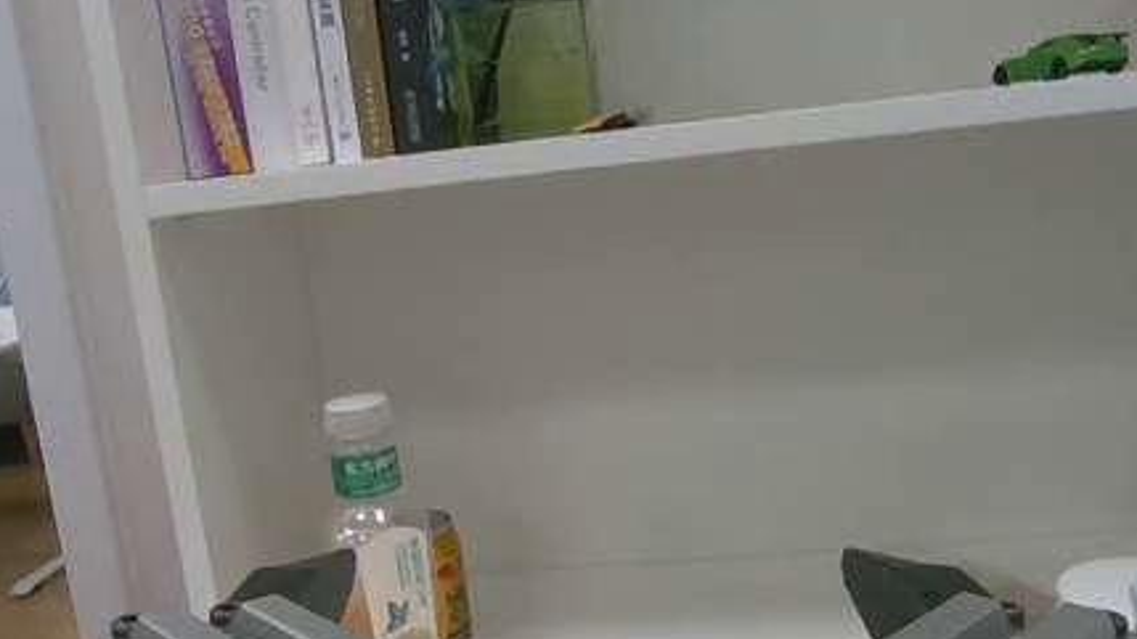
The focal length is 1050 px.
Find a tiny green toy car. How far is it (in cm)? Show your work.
Position in the image: (1061, 57)
Edge pixels: (998, 64), (1130, 48)
Size in pixels = sqrt((1130 - 998)^2 + (64 - 48)^2) = 133 px
Actual size ≈ 7.2 cm
Distance = focal length * actual size / size in pixels = 1050 * 7.2 / 133 = 56.8 cm
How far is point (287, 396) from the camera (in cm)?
77.9
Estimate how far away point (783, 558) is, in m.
0.827
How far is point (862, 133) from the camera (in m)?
0.543
